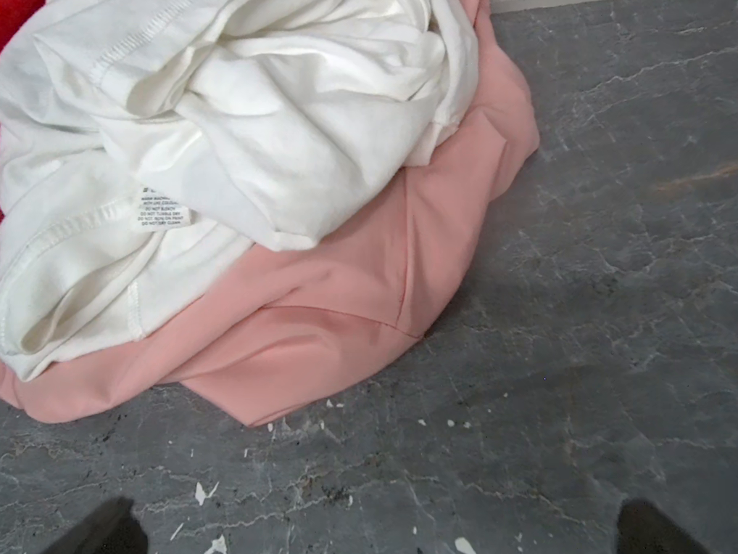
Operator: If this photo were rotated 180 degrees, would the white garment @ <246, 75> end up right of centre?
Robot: yes
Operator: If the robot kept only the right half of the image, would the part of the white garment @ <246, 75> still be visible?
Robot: no
